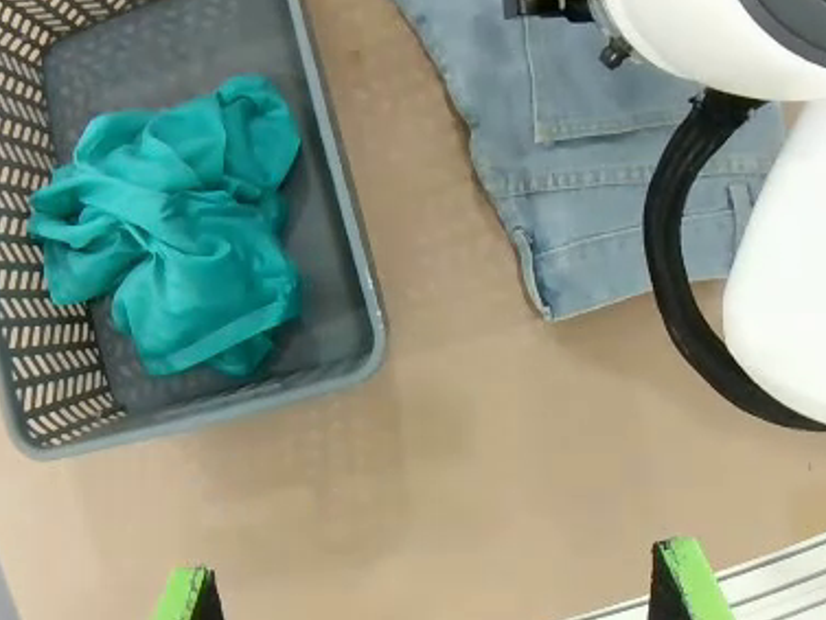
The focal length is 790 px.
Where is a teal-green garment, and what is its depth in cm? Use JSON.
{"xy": [165, 209], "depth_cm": 39.9}
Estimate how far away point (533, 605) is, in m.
0.51
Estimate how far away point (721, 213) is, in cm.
47.1
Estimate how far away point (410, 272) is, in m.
0.52
